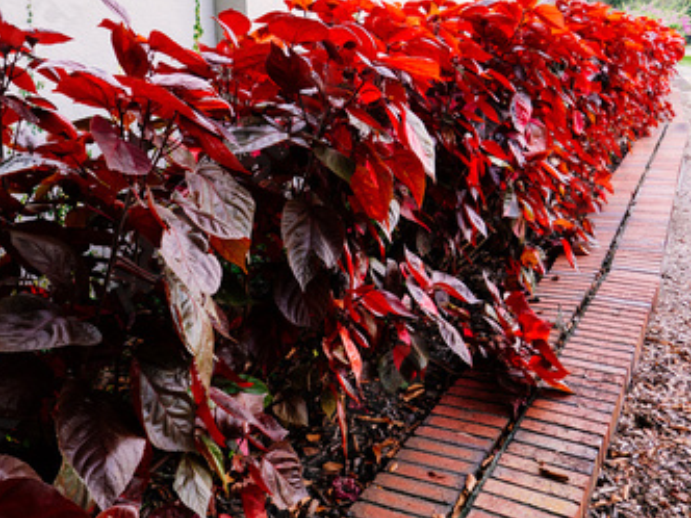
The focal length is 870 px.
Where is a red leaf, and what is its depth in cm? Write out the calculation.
Location: (98, 444)
Edges: (78, 385), (115, 502)
Size in pixels = √((115 − 78)² + (502 − 385)²) = 123 px
Real size ≈ 15.0 cm
Distance from the camera = focal length × real size / size in pixels = 870 × 15.0 / 123 = 106.1 cm
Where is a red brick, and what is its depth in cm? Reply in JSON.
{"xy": [523, 514], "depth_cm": 154.0}
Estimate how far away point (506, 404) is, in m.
1.914
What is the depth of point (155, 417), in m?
1.099
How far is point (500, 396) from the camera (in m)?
1.935
